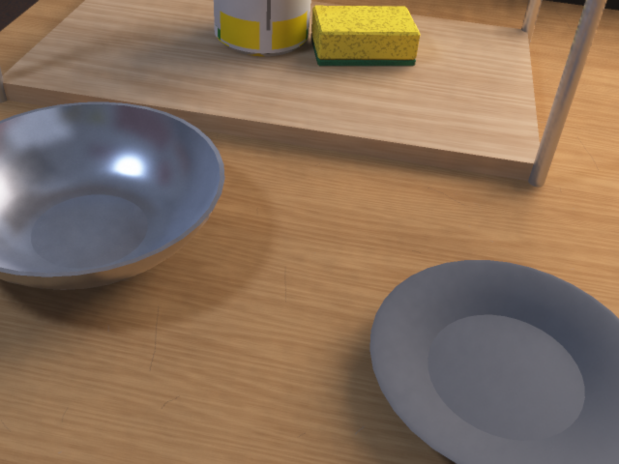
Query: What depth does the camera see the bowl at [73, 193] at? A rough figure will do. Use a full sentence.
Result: Judging by eye, the bowl at [73, 193] is 487mm from the camera.
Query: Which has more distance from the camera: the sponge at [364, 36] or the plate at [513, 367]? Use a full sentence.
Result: In terms of distance to the camera, between the plate at [513, 367] and the sponge at [364, 36] the larger belongs to the sponge.
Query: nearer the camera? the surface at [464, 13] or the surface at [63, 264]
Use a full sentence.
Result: Looking at the surface at [464, 13] and the surface at [63, 264], what sits nearer the lens is the surface at [63, 264].
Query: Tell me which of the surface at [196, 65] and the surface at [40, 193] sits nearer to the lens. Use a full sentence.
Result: The nearer to the camera, of the surface at [196, 65] and the surface at [40, 193], is the surface at [40, 193].
